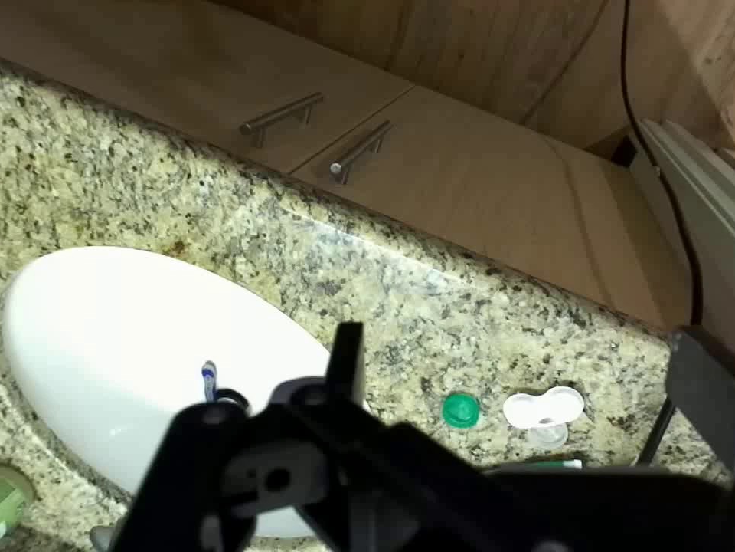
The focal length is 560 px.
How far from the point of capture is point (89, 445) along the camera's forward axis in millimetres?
682

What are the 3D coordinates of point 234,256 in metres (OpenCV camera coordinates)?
(-0.110, -0.016, 0.482)

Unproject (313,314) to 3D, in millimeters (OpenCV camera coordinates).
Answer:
(-46, 33, 490)

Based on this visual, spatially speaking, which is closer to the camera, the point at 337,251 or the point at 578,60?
the point at 337,251

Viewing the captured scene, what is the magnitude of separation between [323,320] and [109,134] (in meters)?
0.223

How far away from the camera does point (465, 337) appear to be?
1.514 feet

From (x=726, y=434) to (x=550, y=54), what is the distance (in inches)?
44.27

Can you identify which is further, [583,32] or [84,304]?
[583,32]

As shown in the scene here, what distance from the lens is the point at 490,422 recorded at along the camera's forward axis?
0.492 meters

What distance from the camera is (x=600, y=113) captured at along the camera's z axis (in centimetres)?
111.7

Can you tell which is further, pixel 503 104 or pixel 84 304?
pixel 503 104

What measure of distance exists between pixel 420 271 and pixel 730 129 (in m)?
0.960

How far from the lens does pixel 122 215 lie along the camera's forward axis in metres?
0.494

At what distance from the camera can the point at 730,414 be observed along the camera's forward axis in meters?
0.123

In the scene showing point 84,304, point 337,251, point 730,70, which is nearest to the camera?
point 337,251

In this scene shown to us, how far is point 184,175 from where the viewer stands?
0.459 meters

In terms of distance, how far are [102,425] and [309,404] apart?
24.98 inches

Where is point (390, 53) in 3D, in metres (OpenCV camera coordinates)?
(0.049, -0.469, 1.188)

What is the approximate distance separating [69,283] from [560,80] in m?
0.962

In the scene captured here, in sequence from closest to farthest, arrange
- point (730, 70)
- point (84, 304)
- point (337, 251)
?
point (337, 251) → point (84, 304) → point (730, 70)

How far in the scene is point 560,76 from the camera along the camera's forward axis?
111.1cm

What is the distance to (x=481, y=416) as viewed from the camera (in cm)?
49.2

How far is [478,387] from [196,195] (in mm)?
282
